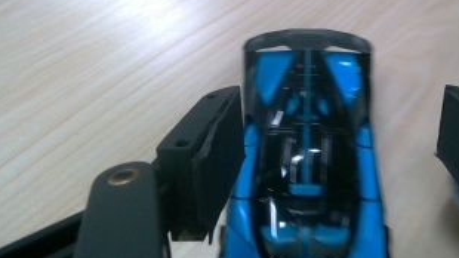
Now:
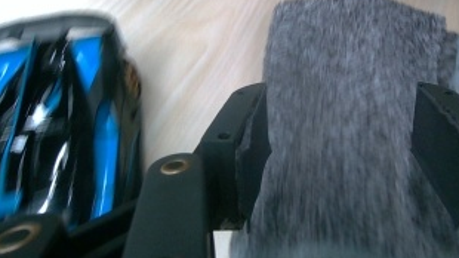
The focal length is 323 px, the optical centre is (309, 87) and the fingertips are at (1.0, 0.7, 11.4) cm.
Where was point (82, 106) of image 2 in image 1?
[345, 115]
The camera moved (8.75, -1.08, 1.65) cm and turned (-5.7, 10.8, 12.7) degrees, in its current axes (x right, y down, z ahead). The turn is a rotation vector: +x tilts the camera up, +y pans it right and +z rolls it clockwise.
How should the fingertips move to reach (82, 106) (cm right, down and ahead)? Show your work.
Match in image 1: (345, 115)
Lens distortion: small
With the camera's turn undone = (345, 115) rotated by (5.7, -10.8, -12.7) degrees = (286, 81)
Shift in x = 286 - 82 = 204 px
Pixels from centre = 286 - 309 = -23 px
Depth = (focal length * move right - pixels from centre * move ahead) / shift = (323 * 8.75 - (-23) * 1.65) / 204 = (2826.25 - (-37.95)) / 204 = 2864.2 / 204 = 14.0 cm
Right of the camera ≈ -10.0 cm
Down from the camera ≈ 0.8 cm
Offset = (right, down, depth) - fingertips = (-10.0, 0.8, 14.0) - (1.0, 0.7, 11.4) = (-11.0, 0.1, 2.6) cm
Would closing now pinch that exact spot? no
